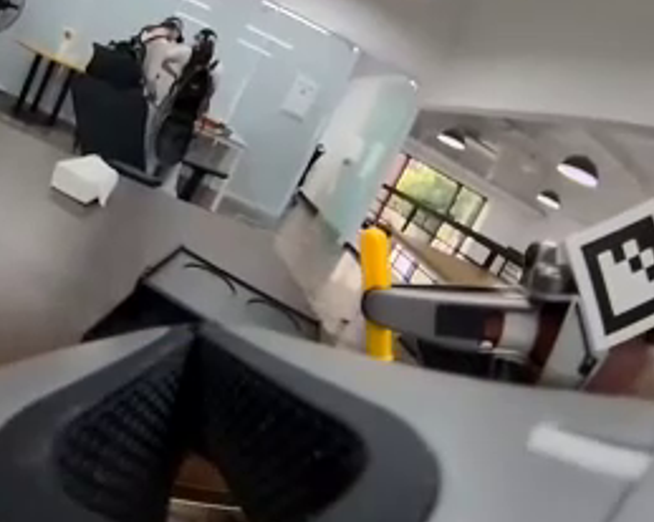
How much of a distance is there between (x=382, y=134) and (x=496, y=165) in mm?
1840

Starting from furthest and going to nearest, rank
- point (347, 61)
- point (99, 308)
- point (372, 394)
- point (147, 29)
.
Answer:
point (347, 61) → point (147, 29) → point (99, 308) → point (372, 394)

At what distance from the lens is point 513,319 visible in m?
0.231

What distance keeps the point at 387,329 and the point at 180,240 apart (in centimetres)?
57.9

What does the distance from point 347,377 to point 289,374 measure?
0.013 metres

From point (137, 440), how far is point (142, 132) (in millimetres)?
1787

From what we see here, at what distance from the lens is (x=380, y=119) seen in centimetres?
451.4

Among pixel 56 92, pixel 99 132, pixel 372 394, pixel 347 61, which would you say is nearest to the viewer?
pixel 372 394

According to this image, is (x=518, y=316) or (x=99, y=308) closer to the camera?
(x=518, y=316)

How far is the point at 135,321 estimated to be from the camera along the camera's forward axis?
0.421 meters

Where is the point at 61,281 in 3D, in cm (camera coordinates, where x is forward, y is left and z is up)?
(41.3, 32.5, -4.4)

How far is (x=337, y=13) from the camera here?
3.520 meters

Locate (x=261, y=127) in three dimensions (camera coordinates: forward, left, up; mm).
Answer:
(3747, 626, 1362)

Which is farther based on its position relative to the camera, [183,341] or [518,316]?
[518,316]

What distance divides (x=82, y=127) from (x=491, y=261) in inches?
125.05

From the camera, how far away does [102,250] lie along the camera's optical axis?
52.7 cm

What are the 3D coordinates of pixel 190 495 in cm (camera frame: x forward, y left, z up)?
(32.7, 10.5, -22.0)

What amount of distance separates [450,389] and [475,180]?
5.792 meters

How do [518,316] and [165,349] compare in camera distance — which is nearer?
[165,349]

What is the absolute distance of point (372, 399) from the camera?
0.085 metres

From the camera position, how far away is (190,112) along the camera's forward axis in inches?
102.04

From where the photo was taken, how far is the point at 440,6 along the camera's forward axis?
381.6 centimetres

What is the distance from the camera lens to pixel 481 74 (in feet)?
11.877
